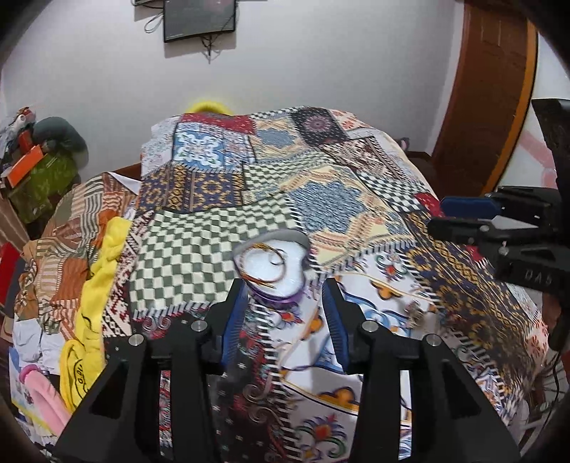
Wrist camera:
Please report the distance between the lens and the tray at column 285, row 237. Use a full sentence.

The estimated depth of the tray at column 285, row 237 from the camera is 290 mm.

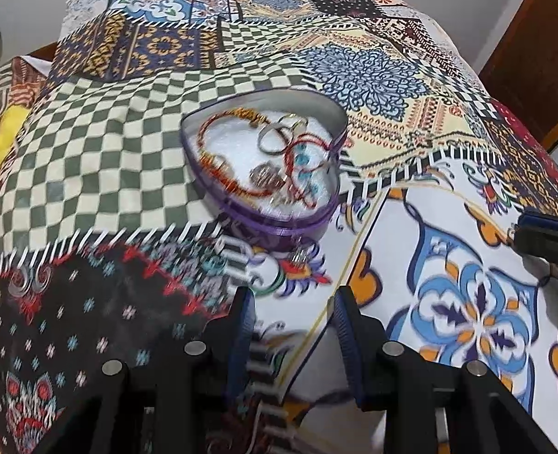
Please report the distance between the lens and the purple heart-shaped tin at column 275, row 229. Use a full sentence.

The estimated depth of the purple heart-shaped tin at column 275, row 229 from the camera is 132 mm.

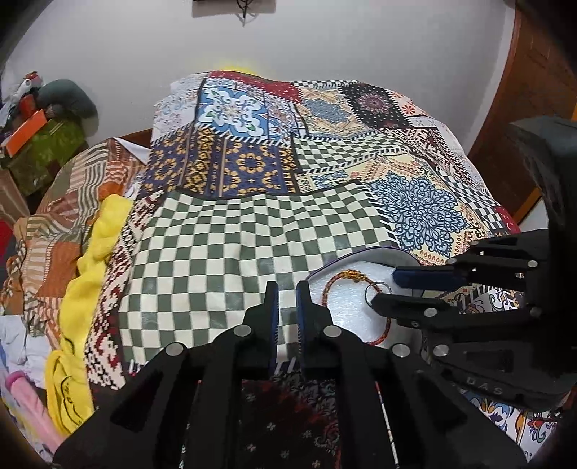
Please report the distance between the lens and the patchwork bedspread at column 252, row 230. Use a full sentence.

The estimated depth of the patchwork bedspread at column 252, row 230 from the camera is 208 mm.

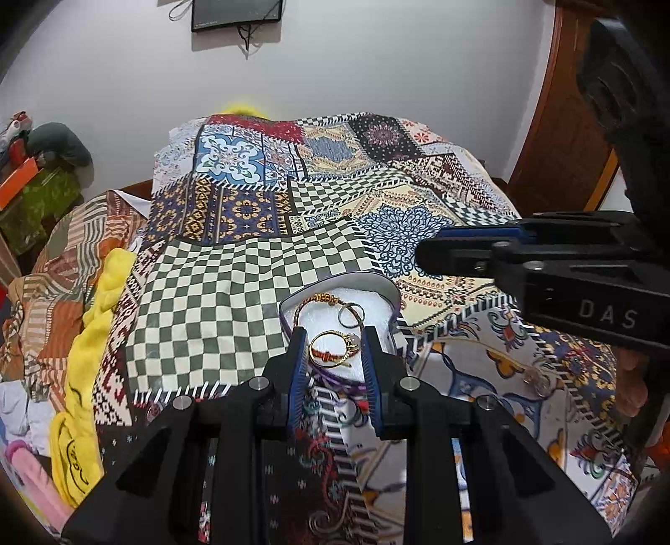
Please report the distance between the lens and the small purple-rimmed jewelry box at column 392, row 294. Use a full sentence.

The estimated depth of the small purple-rimmed jewelry box at column 392, row 294 from the camera is 215 mm.

